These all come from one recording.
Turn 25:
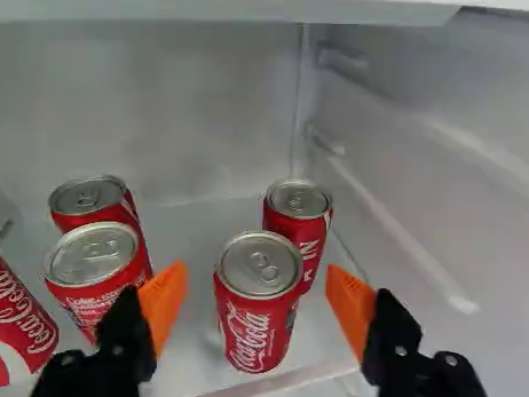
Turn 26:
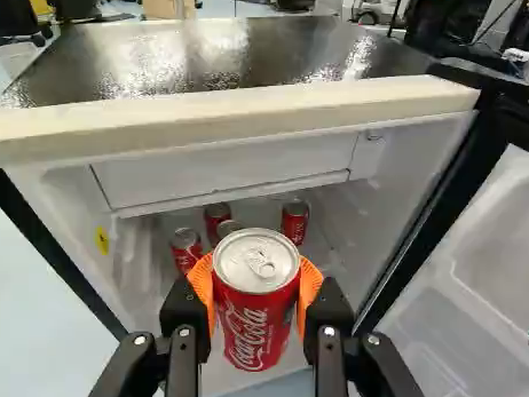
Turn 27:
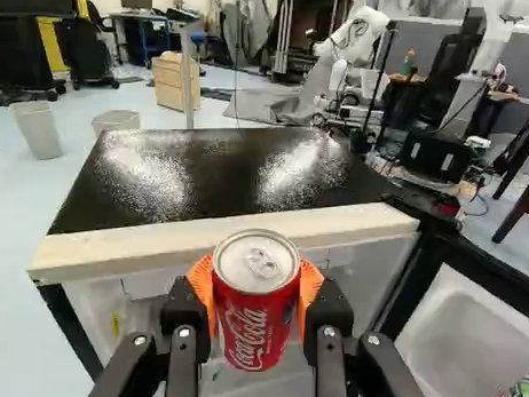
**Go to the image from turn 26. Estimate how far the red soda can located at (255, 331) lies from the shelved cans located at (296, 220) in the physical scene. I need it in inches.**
16.4

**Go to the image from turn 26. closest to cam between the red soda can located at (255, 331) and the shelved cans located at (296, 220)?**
red soda can

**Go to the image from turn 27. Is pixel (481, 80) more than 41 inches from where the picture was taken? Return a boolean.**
true

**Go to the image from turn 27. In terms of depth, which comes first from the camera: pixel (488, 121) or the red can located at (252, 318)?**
red can located at (252, 318)

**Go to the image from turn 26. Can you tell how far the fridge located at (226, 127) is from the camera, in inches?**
8.8

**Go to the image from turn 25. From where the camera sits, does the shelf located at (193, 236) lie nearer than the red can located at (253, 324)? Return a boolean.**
false

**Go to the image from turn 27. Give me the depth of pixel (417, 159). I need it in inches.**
60.3

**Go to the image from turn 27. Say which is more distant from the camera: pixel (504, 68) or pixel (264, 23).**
pixel (264, 23)

